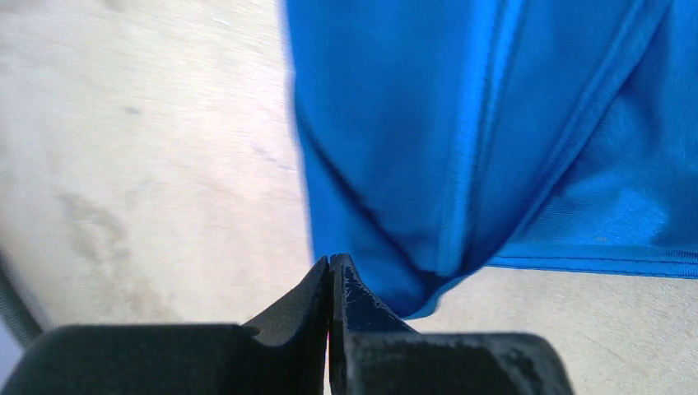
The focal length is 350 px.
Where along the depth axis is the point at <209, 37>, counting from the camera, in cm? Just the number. 16.8
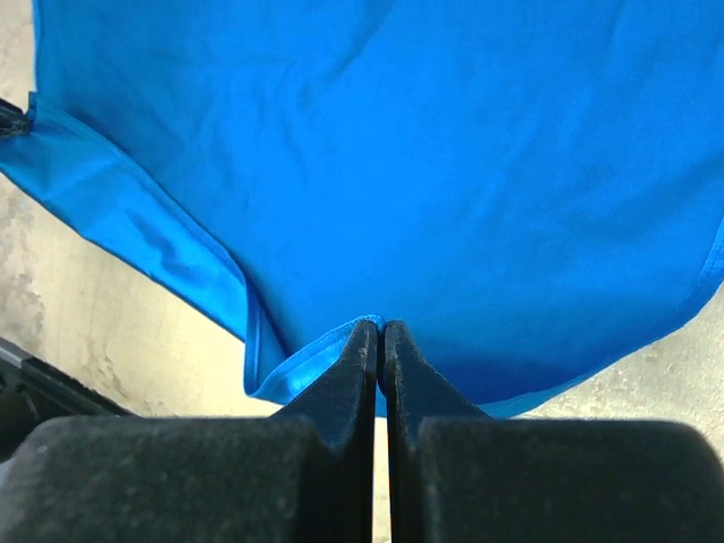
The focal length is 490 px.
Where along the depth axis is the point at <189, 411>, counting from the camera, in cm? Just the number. 37.6
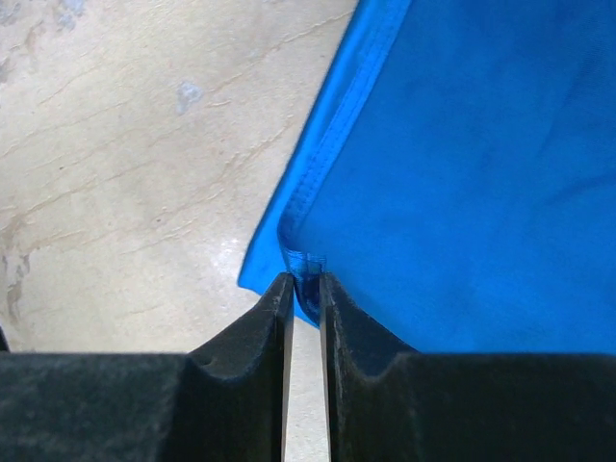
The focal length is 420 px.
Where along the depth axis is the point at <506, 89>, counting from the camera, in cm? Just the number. 17.0
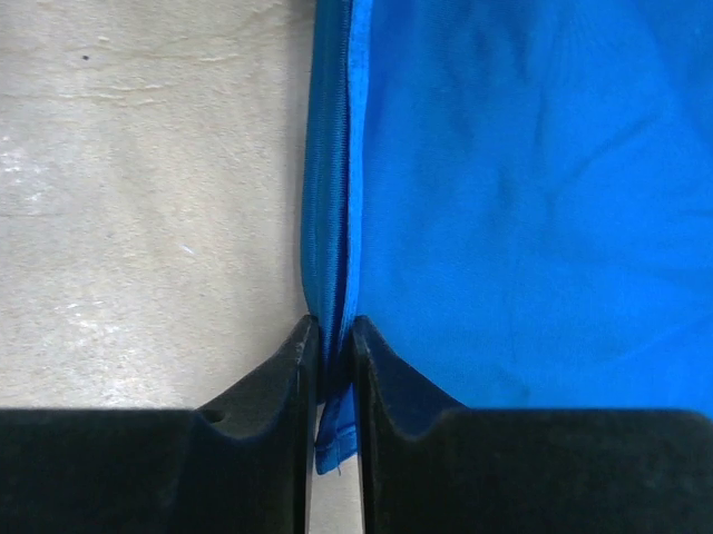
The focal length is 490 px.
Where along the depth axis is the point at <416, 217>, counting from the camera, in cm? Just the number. 15.4
